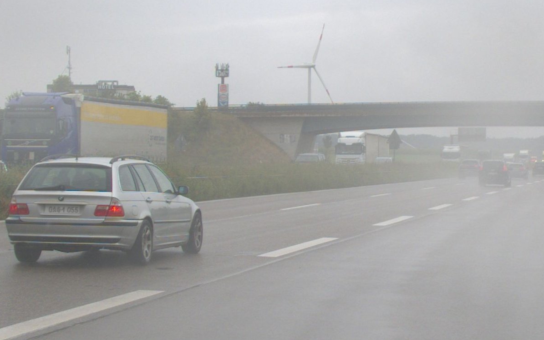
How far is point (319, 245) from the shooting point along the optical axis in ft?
83.1

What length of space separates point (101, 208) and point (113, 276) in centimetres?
83

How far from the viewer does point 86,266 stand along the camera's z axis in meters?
18.5

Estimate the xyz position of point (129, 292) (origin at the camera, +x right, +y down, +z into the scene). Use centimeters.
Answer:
(-168, 143, 1843)

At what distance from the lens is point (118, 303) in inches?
596

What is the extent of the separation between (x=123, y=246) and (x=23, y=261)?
1.28 metres

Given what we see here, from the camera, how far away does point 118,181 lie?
60.5 feet

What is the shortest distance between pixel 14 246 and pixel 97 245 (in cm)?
96

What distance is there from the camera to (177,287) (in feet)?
56.3

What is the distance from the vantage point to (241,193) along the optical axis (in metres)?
55.3

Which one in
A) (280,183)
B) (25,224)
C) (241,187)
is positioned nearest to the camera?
(25,224)

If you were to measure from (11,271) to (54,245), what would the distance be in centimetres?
61

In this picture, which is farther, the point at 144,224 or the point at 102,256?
the point at 144,224

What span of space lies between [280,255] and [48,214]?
202 inches

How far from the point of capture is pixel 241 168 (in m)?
59.2

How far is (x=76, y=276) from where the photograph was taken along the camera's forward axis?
1835 centimetres

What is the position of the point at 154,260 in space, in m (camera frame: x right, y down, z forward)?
(-1.58, 1.21, 21.08)

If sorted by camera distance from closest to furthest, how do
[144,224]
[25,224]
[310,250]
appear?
[25,224] < [144,224] < [310,250]

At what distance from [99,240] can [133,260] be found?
0.48m

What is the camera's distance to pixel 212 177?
52215mm

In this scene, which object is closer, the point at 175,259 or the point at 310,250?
the point at 175,259

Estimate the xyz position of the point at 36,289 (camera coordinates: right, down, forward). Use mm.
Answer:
(-2525, 1274, 16808)

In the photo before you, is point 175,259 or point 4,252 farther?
point 175,259
